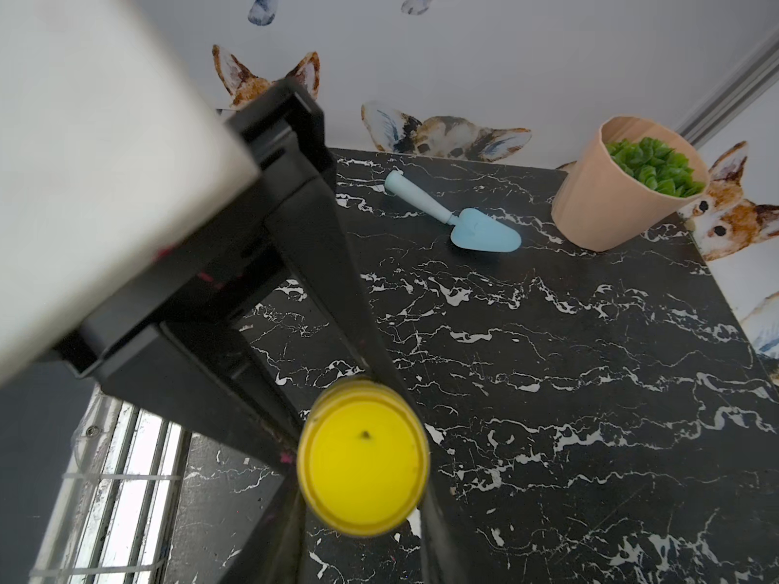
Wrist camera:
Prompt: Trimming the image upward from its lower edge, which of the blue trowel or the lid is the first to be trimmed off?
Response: The lid.

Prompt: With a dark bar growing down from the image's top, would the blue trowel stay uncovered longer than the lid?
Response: No.

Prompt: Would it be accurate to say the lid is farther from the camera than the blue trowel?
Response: No.

